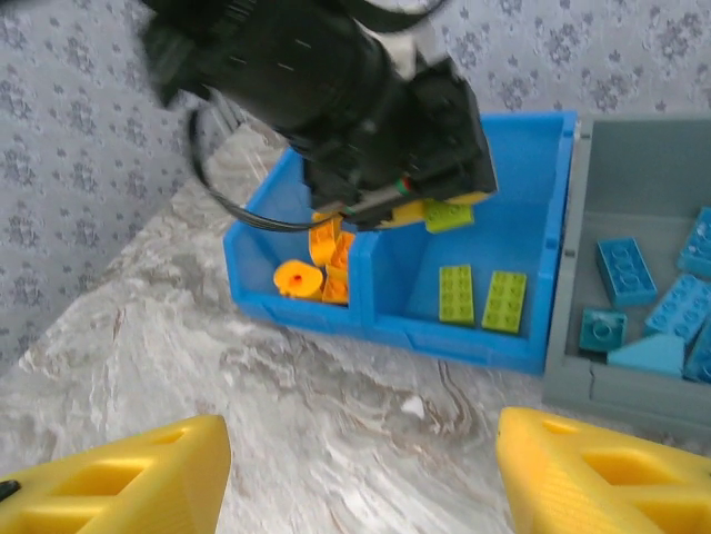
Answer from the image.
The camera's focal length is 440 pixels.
Q: Need to know the nearer one: the grey bin seen at x=656, y=167 or point x=610, y=49.
A: the grey bin seen at x=656, y=167
Q: How far away does point x=30, y=107 sit from the point where this was shot in m?
A: 0.581 m
Q: From where this photo was taken, how far away is the table seen at x=201, y=346 in m?
A: 0.499 m
Q: What's the length of the vector from the grey bin seen at x=656, y=167 to the table seen at x=201, y=346 in m?
A: 0.502 m
Q: is point x=331, y=415 more distant from the lens than point x=239, y=178
A: nope
Q: Depth-wise, which is further back, point x=57, y=144 or point x=383, y=154?
A: point x=57, y=144
Q: Any idea how far point x=383, y=154 is from point x=443, y=216 in m?
A: 0.104 m
